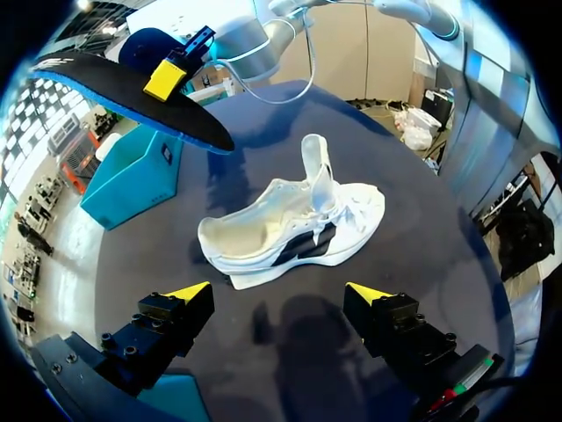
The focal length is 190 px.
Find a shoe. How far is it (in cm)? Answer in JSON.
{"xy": [314, 220], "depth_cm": 21.3}
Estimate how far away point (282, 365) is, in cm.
19.8
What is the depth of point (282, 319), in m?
0.239
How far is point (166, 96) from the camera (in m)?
0.096
